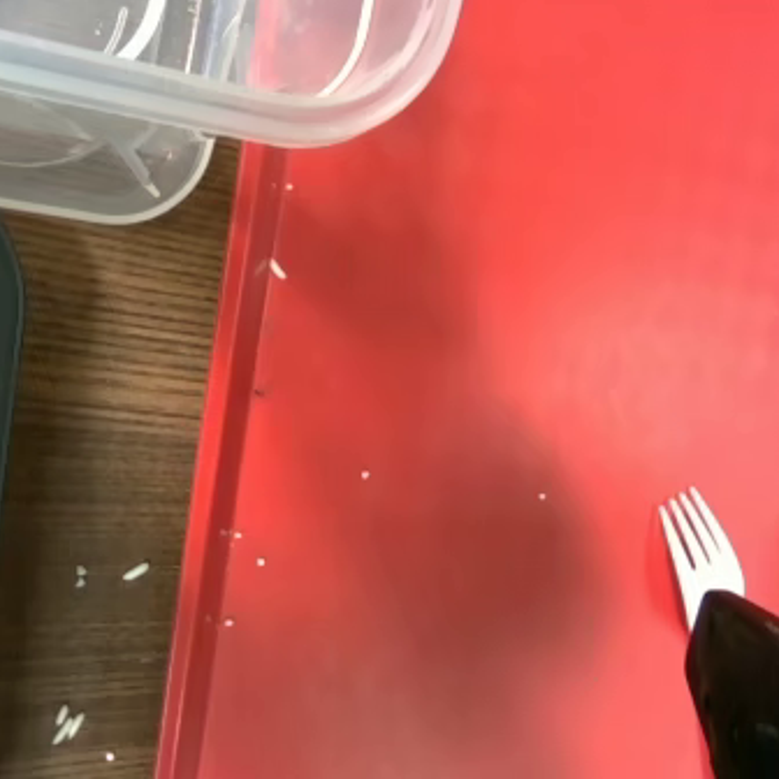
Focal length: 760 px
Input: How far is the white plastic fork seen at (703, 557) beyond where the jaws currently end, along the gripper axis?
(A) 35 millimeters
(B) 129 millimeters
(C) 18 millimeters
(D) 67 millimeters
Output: B
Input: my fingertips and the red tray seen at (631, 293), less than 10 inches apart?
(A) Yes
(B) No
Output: A
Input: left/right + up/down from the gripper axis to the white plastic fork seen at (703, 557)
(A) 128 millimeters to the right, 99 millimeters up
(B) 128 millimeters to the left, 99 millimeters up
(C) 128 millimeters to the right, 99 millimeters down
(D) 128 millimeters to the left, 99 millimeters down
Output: C
